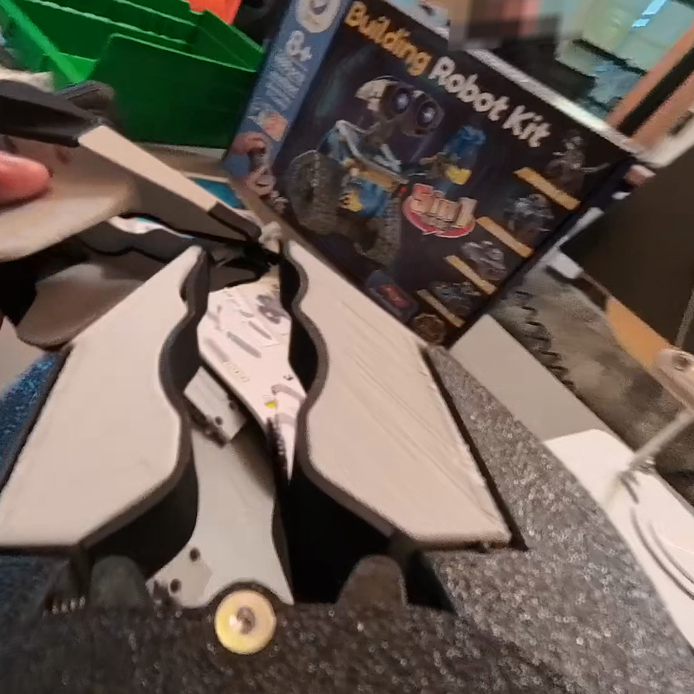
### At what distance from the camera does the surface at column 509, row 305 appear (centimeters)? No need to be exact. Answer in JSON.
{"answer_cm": 264}

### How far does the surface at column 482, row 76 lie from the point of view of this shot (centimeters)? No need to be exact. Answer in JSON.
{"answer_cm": 40}

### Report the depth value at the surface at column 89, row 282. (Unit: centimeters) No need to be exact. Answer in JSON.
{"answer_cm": 16}

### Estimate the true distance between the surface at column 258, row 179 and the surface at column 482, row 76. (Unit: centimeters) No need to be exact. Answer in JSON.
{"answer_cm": 24}

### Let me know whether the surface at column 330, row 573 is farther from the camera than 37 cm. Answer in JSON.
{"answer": false}

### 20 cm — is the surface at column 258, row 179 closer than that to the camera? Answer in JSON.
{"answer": false}

